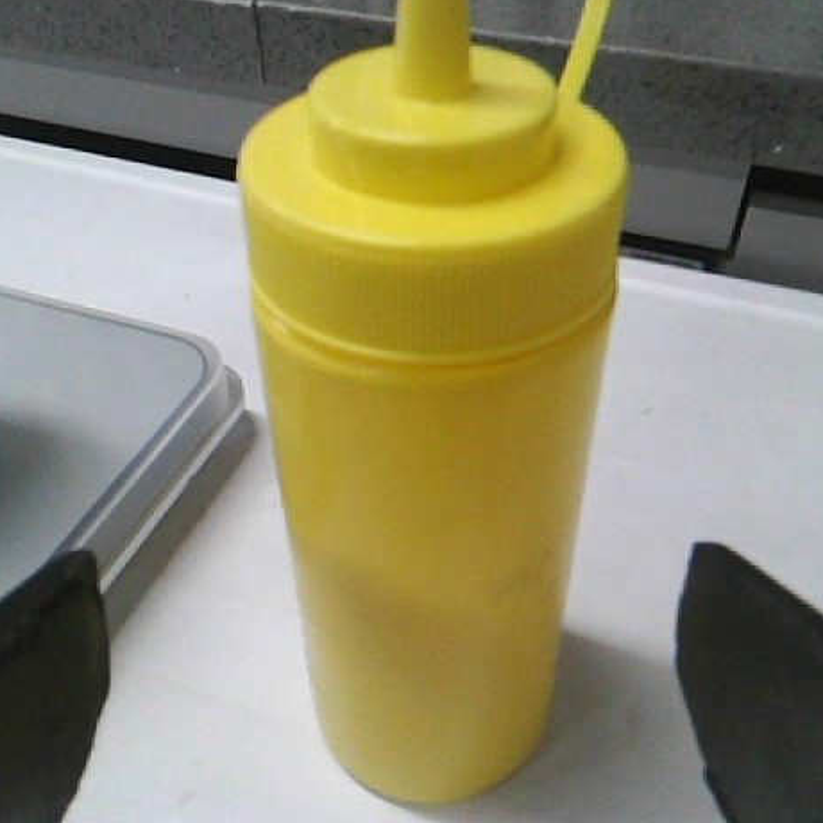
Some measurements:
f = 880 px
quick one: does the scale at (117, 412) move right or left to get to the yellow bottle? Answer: Right
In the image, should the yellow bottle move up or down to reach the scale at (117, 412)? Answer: Down
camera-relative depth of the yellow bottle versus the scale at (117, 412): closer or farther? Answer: Closer
